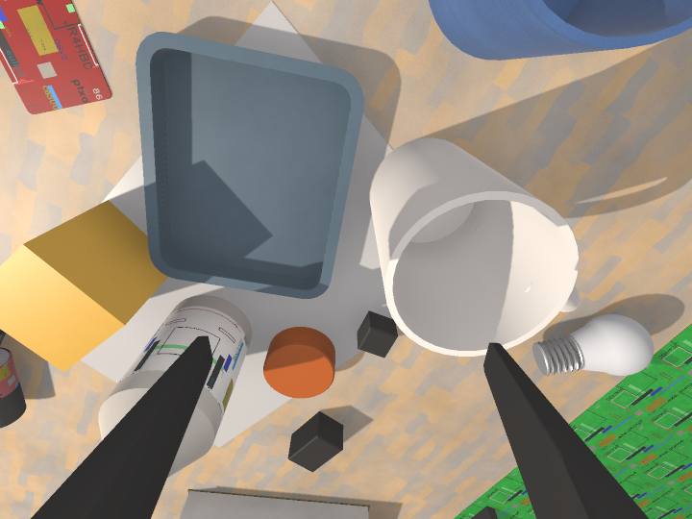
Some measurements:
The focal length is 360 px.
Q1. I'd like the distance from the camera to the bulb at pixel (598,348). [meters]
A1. 0.257

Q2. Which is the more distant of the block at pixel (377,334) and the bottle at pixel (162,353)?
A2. block

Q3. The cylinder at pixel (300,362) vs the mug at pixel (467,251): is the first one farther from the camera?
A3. Yes.

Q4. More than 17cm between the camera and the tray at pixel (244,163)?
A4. Yes.

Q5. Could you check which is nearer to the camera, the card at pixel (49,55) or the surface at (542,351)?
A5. card at pixel (49,55)

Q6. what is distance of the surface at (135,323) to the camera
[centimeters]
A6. 29.0

